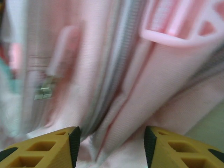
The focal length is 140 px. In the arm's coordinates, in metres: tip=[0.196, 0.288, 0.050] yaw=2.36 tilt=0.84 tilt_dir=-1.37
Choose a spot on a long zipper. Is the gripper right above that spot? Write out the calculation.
Long zipper: pixel (119, 59)
Spot straight below the gripper: (114, 135)
Offset right in the image ≈ 0.014 m
Offset up in the image ≈ 0.049 m
Image right, in the arm's axes = (cos(yaw), sin(yaw)) = (cos(2.36), sin(2.36)) = (-0.710, 0.704)
Image up, in the arm's axes = (-sin(yaw), cos(yaw)) = (-0.704, -0.710)
Move = offset right × image right + offset up × image up = 0.014 × (-0.710, 0.704) + 0.049 × (-0.704, -0.710) = (-0.044, -0.025) m
Goal = tip + move = (0.196, 0.288) + (-0.044, -0.025) = (0.152, 0.263) m
Length of the move = √((-0.044)² + (-0.025)²) = 0.051 m
Lined up (within 0.02 m)? 0.051 ≥ 0.02, so no
